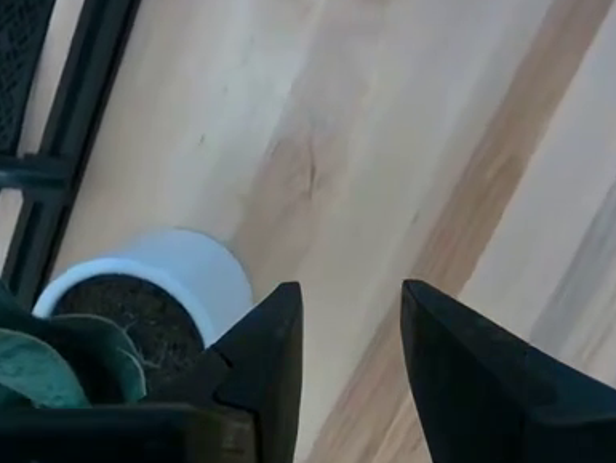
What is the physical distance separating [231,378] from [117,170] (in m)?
0.264

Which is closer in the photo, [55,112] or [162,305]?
[162,305]

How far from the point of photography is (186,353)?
242 millimetres

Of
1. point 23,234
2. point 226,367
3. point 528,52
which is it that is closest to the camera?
point 226,367

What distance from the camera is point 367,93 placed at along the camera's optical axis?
0.916ft

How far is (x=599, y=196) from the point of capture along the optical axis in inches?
10.86

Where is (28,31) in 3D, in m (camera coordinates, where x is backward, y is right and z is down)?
(-0.295, -0.164, -0.117)

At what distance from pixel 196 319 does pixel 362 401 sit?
0.422ft

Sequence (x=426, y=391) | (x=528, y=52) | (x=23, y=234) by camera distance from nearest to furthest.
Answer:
(x=426, y=391) → (x=528, y=52) → (x=23, y=234)

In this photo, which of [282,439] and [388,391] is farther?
[388,391]

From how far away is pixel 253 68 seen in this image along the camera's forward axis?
28.3 cm

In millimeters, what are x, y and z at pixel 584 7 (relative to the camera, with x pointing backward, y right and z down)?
(-258, 140, -113)

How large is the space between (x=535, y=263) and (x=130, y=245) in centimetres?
22.1

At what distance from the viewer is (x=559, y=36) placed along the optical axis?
26.2cm

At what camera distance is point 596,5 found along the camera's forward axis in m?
0.258

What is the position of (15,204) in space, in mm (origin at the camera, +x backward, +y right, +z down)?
(-293, -168, -16)

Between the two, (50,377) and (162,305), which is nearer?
(50,377)

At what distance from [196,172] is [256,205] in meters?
0.040

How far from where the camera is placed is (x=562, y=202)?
27.9cm

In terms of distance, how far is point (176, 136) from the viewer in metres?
0.295

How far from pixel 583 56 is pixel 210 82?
0.198 m

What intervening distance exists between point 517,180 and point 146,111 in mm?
211

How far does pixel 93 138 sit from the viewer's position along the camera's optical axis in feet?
0.985
